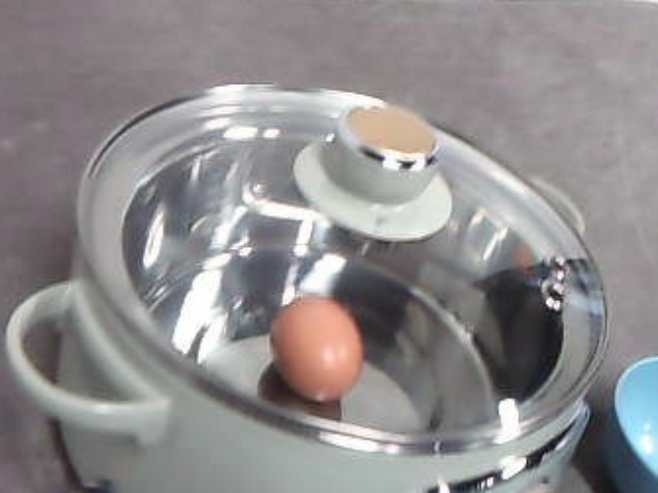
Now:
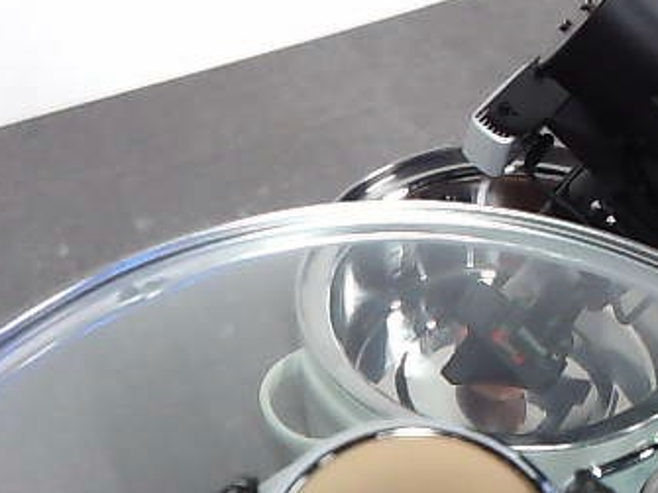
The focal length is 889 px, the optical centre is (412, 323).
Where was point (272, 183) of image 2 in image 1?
[52, 120]
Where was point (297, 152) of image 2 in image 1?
[91, 94]
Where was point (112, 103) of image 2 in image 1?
out of view
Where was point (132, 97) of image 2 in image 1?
out of view
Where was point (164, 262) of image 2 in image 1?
moved
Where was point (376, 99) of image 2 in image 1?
[195, 64]
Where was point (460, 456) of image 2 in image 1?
moved
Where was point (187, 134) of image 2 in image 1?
out of view
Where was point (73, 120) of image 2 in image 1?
out of view
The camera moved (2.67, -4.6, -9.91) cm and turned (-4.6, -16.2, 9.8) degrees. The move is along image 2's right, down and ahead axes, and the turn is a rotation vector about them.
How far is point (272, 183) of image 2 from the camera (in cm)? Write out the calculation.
Same point in image 1: (52, 120)
Lens distortion: small
Without the rotation = (52, 120) rotated by (4.6, 16.2, -9.8) degrees = (283, 102)
Disparity in y = 102 - 183 = -81 px
Pixels from centre = 102 - 323 = -221 px
Depth = (focal length × move down - pixels from centre × move ahead) / disparity = (889 × (-4.6) - (-221) × (-9.91)) / (-81) = (-4089.4 - 2190.11) / (-81) = -6279.51 / (-81) = 77.5 cm
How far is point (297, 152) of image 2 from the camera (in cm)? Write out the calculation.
Same point in image 1: (91, 94)
Lens distortion: small
Without the rotation = (91, 94) rotated by (4.6, 16.2, -9.8) degrees = (312, 69)
Disparity in y = 69 - 152 = -83 px
Pixels from centre = 69 - 323 = -254 px
Depth = (focal length × move down - pixels from centre × move ahead) / disparity = (889 × (-4.6) - (-254) × (-9.91)) / (-83) = (-4089.4 - 2517.14) / (-83) = -6606.54 / (-83) = 79.6 cm
